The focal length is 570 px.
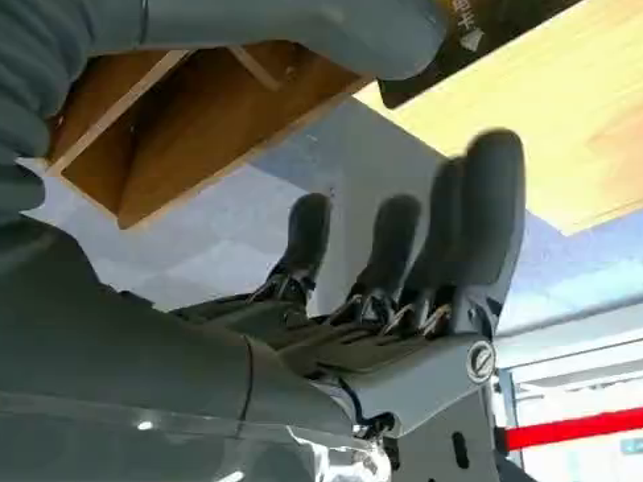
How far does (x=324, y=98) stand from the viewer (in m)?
0.146

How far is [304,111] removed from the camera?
15.1 cm

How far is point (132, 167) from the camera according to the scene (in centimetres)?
22.8

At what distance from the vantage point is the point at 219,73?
195 millimetres

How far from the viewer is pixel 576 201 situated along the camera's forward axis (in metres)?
0.483

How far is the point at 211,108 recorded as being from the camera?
0.191 m

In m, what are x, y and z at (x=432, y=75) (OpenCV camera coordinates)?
(0.024, -0.036, 0.121)

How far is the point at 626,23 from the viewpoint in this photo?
0.958 ft

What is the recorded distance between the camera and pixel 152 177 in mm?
210

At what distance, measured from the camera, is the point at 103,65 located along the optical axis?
20.3cm

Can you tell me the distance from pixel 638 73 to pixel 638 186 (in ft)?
0.529

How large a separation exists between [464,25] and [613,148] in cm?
34.8

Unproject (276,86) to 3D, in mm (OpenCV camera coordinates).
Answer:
(-12, -42, 159)

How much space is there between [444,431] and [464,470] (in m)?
0.055

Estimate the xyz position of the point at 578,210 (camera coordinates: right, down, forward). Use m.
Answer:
(0.237, -0.028, 0.498)
